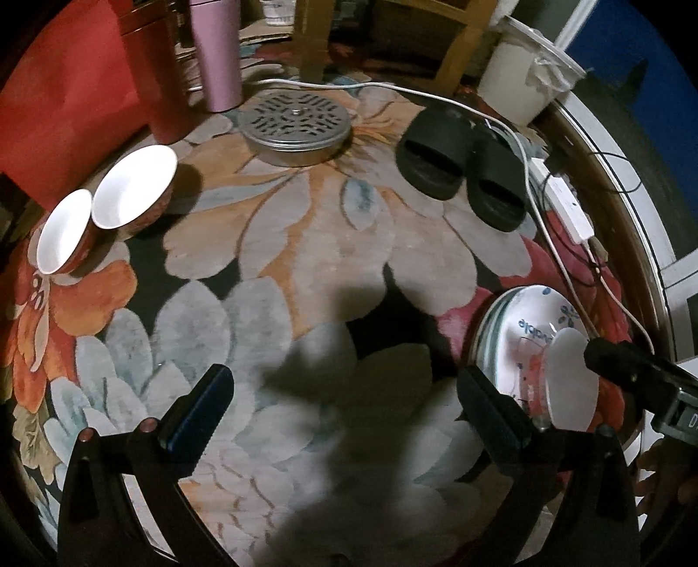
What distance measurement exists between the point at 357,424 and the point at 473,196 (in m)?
0.301

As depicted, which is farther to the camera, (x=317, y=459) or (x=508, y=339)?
(x=508, y=339)

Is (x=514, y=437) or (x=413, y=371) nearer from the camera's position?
(x=514, y=437)

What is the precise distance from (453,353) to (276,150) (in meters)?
0.282

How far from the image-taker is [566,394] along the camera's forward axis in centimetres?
15.5

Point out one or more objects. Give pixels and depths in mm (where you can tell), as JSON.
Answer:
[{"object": "red cylinder", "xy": [153, 70]}, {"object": "perforated metal lid", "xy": [295, 124], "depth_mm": 269}, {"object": "pink tumbler", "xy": [216, 52]}]

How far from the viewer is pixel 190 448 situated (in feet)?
0.218

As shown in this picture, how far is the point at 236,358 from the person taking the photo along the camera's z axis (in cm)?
21.2

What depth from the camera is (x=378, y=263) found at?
265mm

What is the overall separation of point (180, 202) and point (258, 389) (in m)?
0.221

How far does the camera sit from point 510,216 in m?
0.308

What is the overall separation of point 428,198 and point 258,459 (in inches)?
13.20

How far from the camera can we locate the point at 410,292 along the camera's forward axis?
26.1 centimetres

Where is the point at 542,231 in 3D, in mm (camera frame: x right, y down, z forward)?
(311, -94, 339)

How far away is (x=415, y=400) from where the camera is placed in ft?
0.740

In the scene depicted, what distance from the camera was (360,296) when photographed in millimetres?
250

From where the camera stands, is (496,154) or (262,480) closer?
(262,480)

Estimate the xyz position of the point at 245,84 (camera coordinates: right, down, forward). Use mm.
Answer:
(-174, -350, 333)
